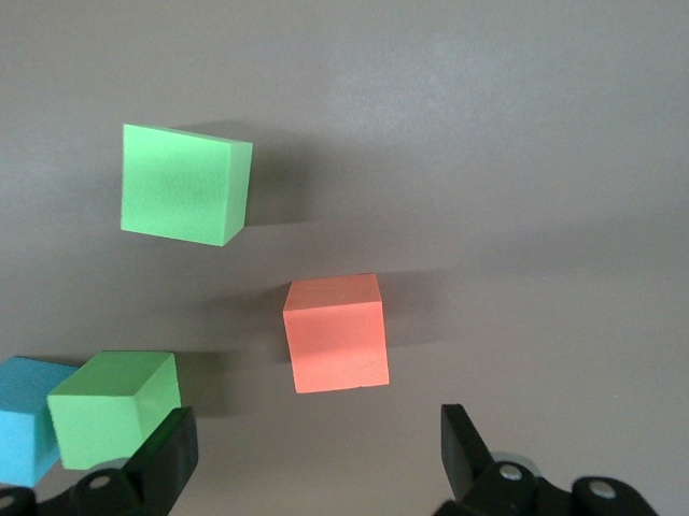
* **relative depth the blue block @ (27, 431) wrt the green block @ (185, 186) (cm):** 4.8
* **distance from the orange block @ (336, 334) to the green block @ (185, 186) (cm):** 12.6
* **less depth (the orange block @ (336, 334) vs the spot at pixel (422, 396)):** orange block @ (336, 334)
